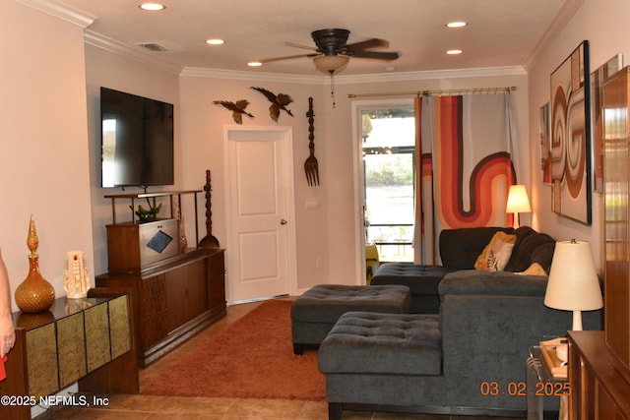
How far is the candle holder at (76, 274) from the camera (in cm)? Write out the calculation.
Edges: (73, 250), (78, 298)
Actual size ≈ 30.6 cm
Size in pixels = √((78 - 73)² + (298 - 250)²) = 48 px
Focal length ≈ 640 px
Depth = focal length × actual size / size in pixels = 640 × 30.6 / 48 = 408.0 cm
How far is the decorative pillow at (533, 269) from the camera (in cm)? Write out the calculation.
Edges: (515, 273), (547, 274)
Actual size ≈ 18.6 cm
Size in pixels = √((547 - 515)² + (274 - 273)²) = 32 px
Depth = focal length × actual size / size in pixels = 640 × 18.6 / 32 = 372.0 cm
